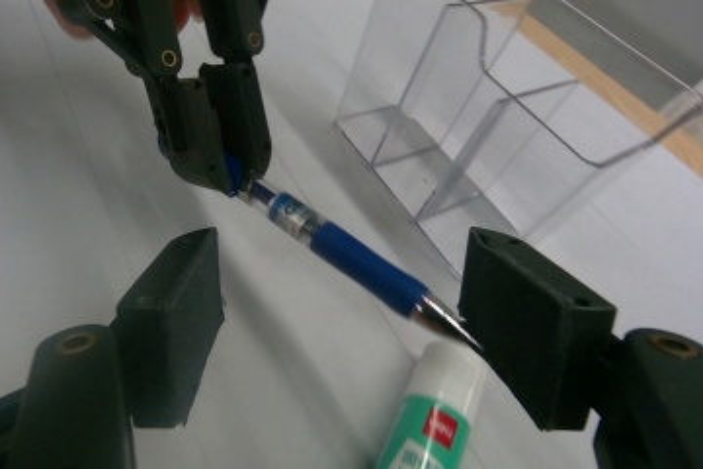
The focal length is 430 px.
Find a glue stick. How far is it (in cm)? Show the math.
Position in the image: (426, 444)
Edge pixels: (404, 399), (469, 425)
Apparent span = sqrt((469 - 404)**2 + (425 - 399)**2) = 70 px
Real span ~ 2.4 cm
Distance = focal length * real span / apparent span = 430 * 2.4 / 70 = 14.7 cm
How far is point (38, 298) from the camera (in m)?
0.16
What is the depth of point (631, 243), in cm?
25.7
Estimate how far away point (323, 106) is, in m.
0.27
